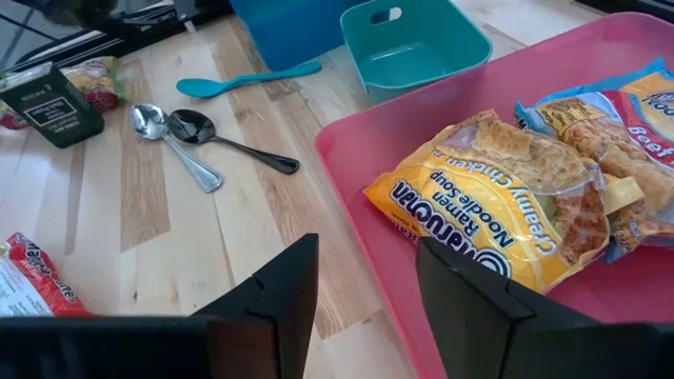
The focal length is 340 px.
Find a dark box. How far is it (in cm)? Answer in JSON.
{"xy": [52, 100], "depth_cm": 37.8}
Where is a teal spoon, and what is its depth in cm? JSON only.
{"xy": [248, 77], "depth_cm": 41.2}
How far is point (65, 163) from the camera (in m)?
0.393
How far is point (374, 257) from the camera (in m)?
0.240
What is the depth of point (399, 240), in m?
0.245
